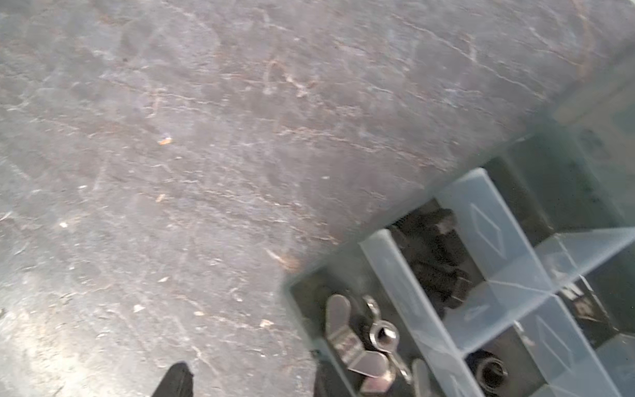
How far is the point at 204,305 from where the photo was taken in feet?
0.761

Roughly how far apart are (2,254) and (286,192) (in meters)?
0.204

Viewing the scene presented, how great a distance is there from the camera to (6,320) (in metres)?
0.203

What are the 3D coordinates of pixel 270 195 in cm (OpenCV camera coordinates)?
(-3.6, -0.3, 25.1)

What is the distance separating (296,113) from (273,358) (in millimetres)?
164

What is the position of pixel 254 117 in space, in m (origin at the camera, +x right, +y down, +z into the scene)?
(-0.049, -0.057, 0.256)

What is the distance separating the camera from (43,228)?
0.215m

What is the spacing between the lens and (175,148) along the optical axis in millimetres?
241

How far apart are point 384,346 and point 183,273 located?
139 mm

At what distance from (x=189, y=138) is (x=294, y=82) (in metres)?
0.090

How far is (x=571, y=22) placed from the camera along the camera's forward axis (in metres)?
0.318

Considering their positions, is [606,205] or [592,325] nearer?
[606,205]

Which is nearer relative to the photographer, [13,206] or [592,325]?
[13,206]

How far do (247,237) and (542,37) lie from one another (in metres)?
0.276

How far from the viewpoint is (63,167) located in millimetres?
222

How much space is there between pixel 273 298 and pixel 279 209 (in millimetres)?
58

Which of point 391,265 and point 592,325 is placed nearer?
point 391,265

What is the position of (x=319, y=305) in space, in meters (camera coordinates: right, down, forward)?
(-0.001, 0.067, 0.244)

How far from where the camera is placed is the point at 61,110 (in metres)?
0.227

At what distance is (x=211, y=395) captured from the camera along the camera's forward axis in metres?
0.226

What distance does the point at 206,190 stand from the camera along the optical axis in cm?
24.2
